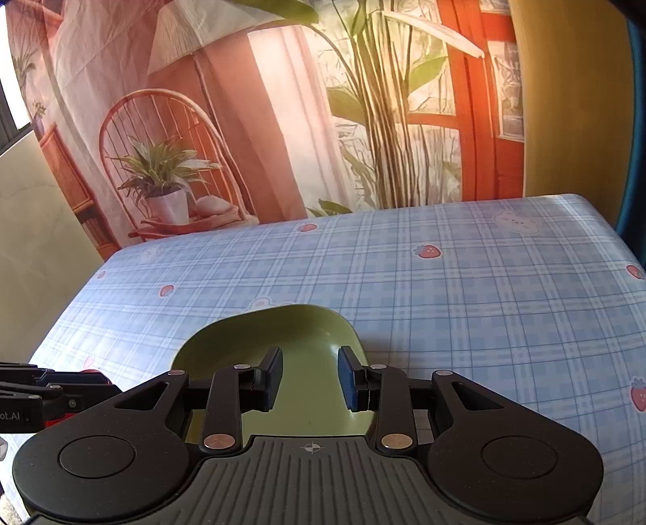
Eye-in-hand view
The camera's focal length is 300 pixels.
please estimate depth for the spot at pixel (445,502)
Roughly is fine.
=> 4 cm
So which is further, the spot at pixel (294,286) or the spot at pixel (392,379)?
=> The spot at pixel (294,286)
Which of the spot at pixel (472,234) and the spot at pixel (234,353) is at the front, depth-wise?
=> The spot at pixel (234,353)
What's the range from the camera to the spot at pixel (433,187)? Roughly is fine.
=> 44 cm
